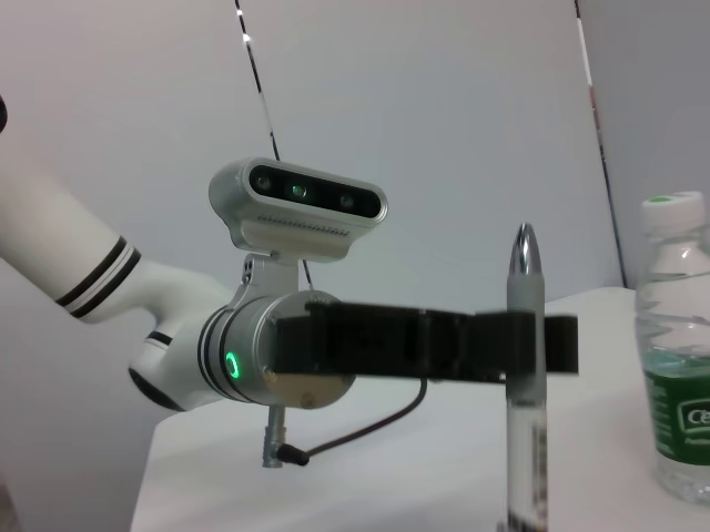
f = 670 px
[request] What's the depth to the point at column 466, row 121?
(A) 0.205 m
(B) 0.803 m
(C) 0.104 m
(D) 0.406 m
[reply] B
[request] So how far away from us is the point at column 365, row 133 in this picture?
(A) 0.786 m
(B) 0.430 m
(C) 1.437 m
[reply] A
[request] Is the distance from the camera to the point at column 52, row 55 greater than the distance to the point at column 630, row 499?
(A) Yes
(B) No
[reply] A
